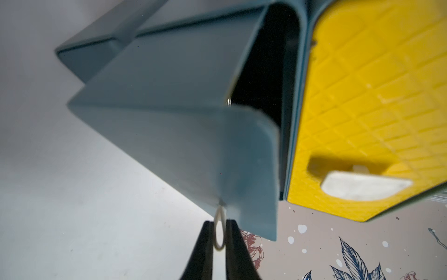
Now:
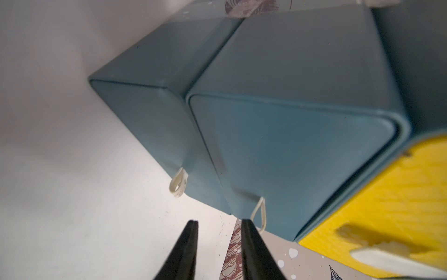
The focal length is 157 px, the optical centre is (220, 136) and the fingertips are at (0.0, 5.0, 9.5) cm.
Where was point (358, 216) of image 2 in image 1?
[315, 142]
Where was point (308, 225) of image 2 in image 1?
[284, 172]
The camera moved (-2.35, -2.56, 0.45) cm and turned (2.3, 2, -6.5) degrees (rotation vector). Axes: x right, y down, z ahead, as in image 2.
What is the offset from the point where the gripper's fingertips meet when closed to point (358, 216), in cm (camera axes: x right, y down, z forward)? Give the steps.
Match in image 1: (315, 142)
Lens distortion: small
With the camera's turn undone = (315, 142) rotated by (-2.3, -2, 6.5) degrees = (306, 158)
Shift in y = 158 - 216 = -58 px
Pixels from centre = 158 - 136 = 22 px
Depth = (focal length * move down - pixels from centre * move ahead) / shift = (157 * (-2.56) - 22 * 0.45) / (-58) = (-401.92 - 9.9) / (-58) = -411.82 / (-58) = 7.1 cm
Right of the camera ≈ 6.3 cm
Down from the camera ≈ 3.4 cm
Offset = (right, down, depth) - fingertips = (6.3, 3.4, 7.1) - (0.0, 5.0, 9.5) = (6.3, -1.6, -2.4) cm
Would the fingertips close on that exact spot? no
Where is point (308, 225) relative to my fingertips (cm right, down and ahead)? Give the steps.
Match in image 1: (284, 172)
Lens distortion: small, but non-square pixels can throw off triangulation
Estimated depth ≈ 11.3 cm
Right of the camera ≈ 6.3 cm
Down from the camera ≈ 6.0 cm
Offset = (right, down, depth) - fingertips = (6.3, 6.0, 11.3) - (0.0, 5.0, 9.5) = (6.3, 1.0, 1.8) cm
Would the fingertips close on that exact spot? no
